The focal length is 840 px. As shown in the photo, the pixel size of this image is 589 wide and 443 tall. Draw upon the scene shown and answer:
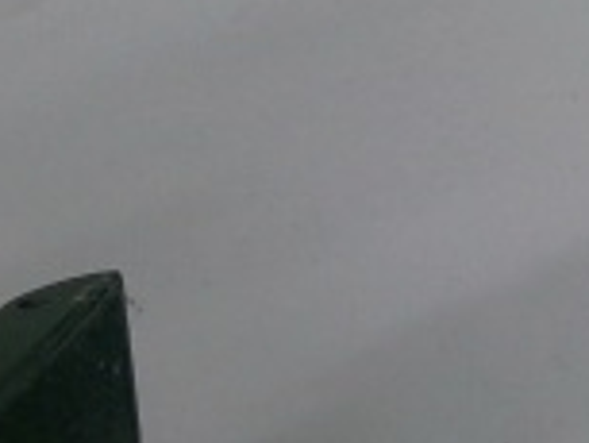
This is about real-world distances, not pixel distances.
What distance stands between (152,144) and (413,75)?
53mm

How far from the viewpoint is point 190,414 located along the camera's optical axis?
0.141 meters

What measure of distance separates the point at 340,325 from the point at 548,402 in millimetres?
38

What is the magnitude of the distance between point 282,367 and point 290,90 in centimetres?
5.8

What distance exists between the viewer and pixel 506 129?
0.527 ft

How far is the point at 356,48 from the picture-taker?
0.173 metres

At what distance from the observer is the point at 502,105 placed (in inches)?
6.43

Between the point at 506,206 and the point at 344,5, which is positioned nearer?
the point at 506,206

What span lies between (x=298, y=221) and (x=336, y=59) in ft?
0.124

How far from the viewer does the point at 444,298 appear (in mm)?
145

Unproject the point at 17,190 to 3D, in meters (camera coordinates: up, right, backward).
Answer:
(0.006, -0.051, -0.164)

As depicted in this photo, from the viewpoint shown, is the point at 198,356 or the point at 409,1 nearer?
the point at 198,356

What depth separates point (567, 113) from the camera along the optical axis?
0.528 ft

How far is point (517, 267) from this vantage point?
14.7cm

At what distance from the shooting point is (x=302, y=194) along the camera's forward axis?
0.519ft

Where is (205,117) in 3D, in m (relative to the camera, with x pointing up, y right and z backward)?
(0.020, -0.017, -0.168)

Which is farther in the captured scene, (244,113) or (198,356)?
(244,113)

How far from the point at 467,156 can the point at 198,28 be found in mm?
63

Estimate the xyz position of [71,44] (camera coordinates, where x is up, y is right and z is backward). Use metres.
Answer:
(0.036, -0.045, -0.180)

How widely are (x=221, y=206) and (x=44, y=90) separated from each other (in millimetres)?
45

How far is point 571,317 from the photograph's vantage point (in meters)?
0.141
